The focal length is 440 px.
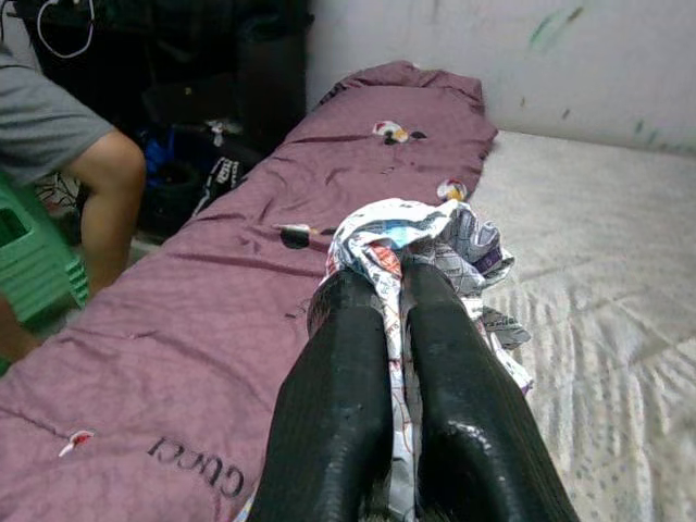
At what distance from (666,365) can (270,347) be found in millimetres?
519

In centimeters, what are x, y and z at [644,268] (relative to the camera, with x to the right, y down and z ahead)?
(51.2, 1.7, 76.2)

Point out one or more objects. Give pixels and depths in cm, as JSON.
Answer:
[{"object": "crumpled wrapper", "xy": [418, 244], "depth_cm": 9.5}]

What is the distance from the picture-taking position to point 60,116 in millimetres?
896

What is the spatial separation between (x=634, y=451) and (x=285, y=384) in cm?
56.0

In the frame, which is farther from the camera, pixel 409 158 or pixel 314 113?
pixel 314 113

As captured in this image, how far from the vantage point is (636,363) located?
585 mm

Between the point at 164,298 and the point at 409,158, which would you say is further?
the point at 409,158

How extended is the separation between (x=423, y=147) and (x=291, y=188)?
14.33 inches

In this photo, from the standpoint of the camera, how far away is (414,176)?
93.1cm

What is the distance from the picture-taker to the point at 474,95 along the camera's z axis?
122.6 cm

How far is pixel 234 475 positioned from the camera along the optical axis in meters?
0.395

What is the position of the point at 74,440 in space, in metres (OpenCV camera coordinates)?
(-0.269, 0.180, 0.437)

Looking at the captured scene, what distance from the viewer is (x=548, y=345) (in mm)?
608

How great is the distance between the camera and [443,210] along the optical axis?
0.104m

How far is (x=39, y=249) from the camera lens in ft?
3.372

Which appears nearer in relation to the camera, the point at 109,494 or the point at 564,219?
the point at 109,494

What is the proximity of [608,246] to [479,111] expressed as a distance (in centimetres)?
58.2
